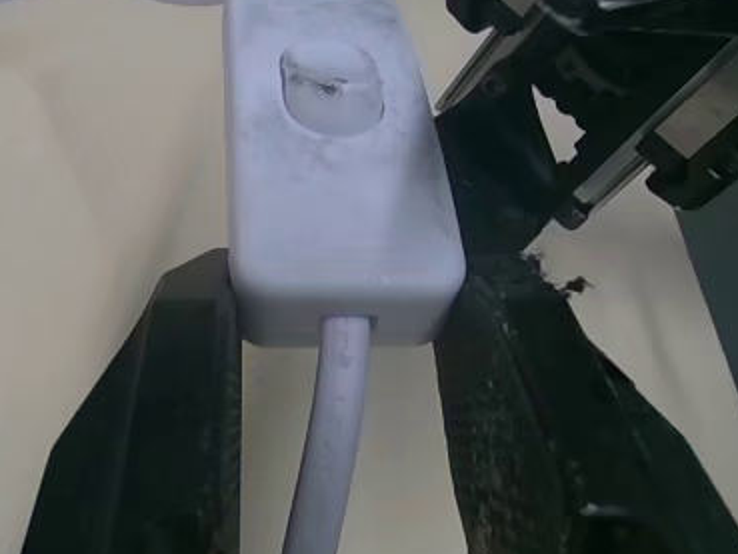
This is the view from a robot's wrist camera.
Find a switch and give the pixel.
(333, 167)

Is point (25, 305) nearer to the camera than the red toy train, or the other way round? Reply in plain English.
I can't find the red toy train in this picture.

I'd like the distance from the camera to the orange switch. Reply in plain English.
I can't tell, because I don't see any orange switch.

